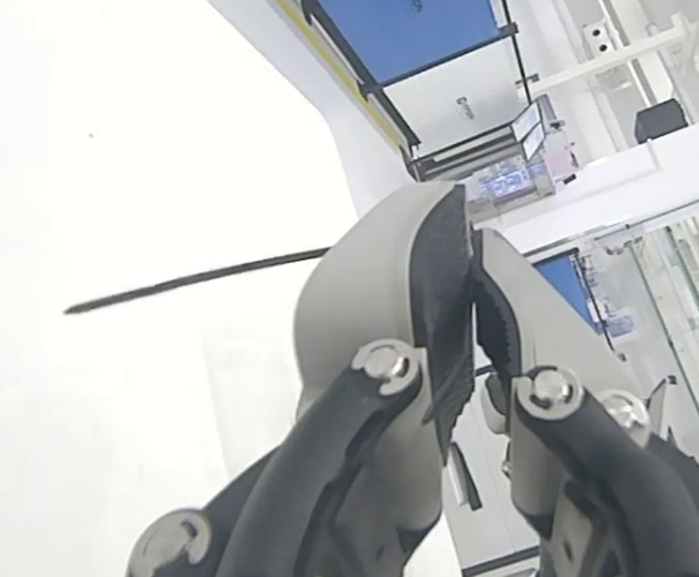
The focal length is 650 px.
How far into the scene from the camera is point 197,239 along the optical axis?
0.43 metres

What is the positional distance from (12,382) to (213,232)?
19.8 centimetres

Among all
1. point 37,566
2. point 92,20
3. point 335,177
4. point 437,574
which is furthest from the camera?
point 335,177

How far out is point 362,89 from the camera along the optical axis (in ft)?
10.96

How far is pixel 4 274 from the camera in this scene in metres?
0.29

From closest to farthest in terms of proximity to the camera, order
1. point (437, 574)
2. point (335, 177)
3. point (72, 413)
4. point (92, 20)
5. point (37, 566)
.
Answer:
point (37, 566) < point (72, 413) < point (92, 20) < point (437, 574) < point (335, 177)

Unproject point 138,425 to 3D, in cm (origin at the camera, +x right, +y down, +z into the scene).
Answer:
(-10.0, 6.5, 33.1)

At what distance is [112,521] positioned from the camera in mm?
300

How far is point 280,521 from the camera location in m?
0.08

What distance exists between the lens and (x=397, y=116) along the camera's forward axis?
3609 mm

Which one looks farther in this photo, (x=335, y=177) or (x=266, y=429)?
(x=335, y=177)

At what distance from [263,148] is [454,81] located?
10.034ft

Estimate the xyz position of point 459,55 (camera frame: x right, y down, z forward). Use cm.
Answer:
(57.2, -122.4, 316.8)

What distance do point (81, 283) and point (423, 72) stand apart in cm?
319.1

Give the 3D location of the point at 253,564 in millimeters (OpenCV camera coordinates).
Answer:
(-10, 30, 73)

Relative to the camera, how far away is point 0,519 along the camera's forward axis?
0.26 metres

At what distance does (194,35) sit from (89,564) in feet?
1.29

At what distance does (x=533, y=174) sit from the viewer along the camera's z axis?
340.3cm

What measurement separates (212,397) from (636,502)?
13.56 inches

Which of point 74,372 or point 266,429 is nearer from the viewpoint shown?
point 74,372

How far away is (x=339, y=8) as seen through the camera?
273.9cm

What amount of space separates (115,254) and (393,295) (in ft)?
0.94
